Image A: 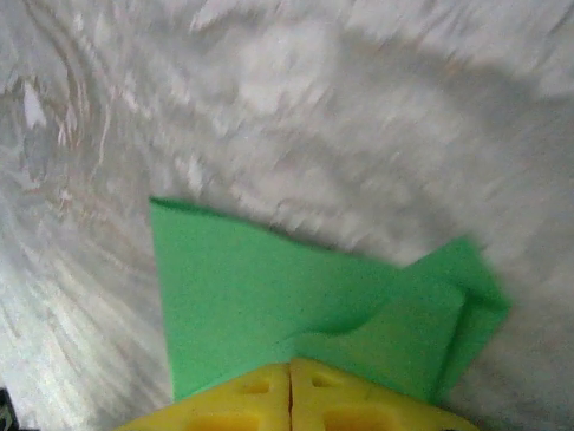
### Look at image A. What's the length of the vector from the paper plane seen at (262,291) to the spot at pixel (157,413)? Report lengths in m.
0.034m.

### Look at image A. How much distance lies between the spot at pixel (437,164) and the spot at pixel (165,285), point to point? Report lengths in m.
0.085m.

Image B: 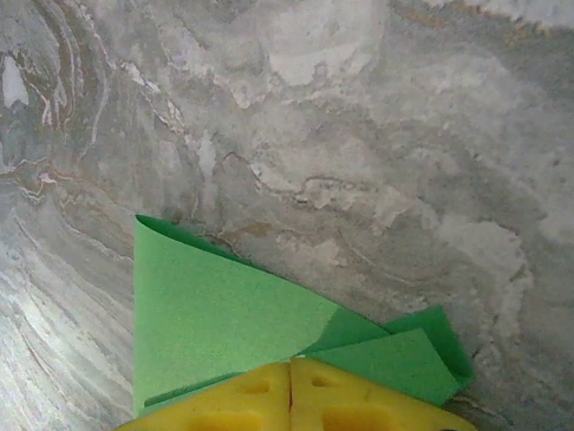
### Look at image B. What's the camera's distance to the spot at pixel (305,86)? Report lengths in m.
0.082m.

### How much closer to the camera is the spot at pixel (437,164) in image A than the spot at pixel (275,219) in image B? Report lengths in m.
0.028m.

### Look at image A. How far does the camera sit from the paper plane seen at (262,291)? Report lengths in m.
0.097m.

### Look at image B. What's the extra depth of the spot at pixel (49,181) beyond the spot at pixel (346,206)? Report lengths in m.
0.076m.

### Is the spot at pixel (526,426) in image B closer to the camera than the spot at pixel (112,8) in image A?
Yes.

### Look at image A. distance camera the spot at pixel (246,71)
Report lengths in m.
0.087m.

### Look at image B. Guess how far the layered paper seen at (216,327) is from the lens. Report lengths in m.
0.108m.

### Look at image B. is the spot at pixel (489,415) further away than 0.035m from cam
Yes.

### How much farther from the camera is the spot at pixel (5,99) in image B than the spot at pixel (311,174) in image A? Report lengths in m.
0.087m.

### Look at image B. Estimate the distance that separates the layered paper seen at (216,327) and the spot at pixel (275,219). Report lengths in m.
0.033m.

